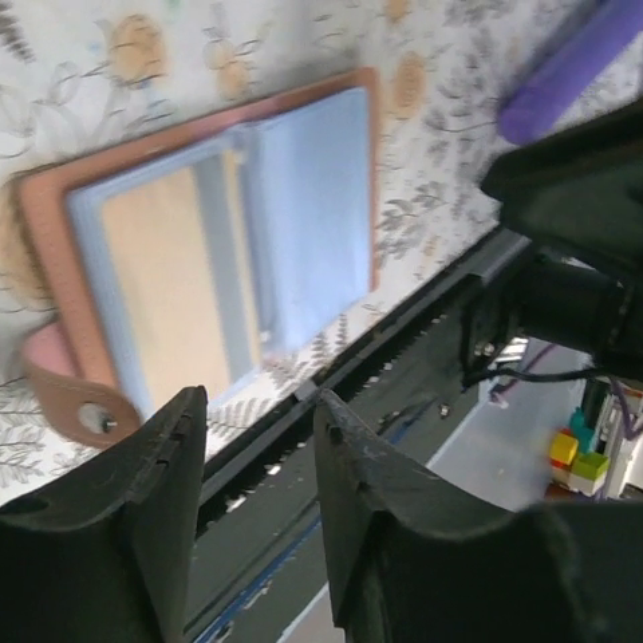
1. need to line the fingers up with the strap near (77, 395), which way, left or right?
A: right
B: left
B
